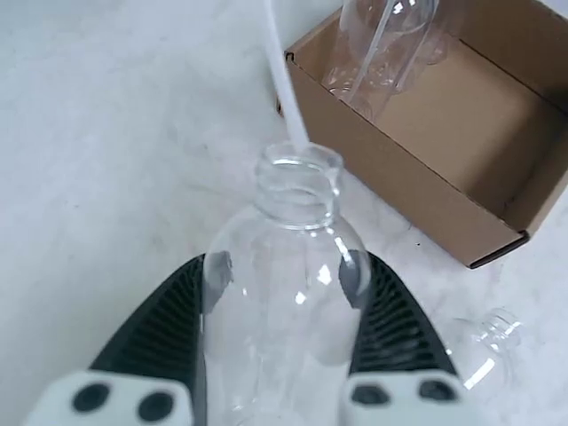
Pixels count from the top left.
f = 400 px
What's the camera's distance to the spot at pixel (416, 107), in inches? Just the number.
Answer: 12.1
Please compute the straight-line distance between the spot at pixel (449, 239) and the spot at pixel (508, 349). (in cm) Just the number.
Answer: 7.1
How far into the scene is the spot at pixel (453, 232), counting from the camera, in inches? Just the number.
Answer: 9.4
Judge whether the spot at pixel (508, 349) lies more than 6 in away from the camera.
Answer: yes
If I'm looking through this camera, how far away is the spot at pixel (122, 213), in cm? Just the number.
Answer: 24.6
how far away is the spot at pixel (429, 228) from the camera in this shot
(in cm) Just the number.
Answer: 25.5
